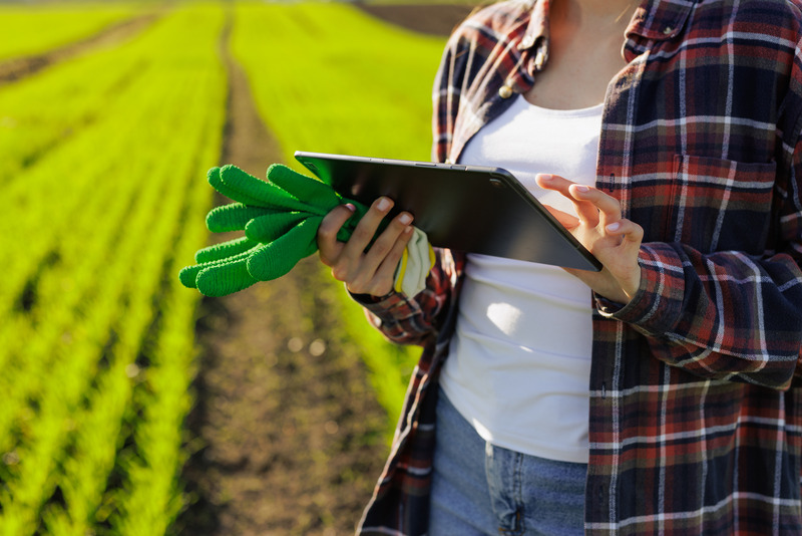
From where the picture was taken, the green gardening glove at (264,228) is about 828 mm away.
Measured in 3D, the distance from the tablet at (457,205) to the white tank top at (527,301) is 144 mm.
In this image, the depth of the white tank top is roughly 909 mm.
